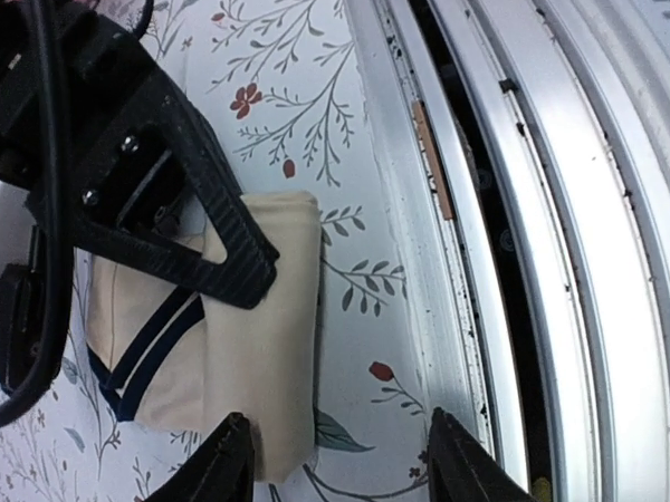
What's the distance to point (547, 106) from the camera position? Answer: Looks like 11.8 centimetres.
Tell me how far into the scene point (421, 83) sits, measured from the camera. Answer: Estimated at 14.9 centimetres.
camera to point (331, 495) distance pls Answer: Roughly 12.3 centimetres from the viewpoint.
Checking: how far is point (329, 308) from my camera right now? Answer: About 13.6 centimetres from the camera.
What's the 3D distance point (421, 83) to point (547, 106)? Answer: 5.5 centimetres
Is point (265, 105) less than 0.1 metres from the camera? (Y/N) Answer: N.
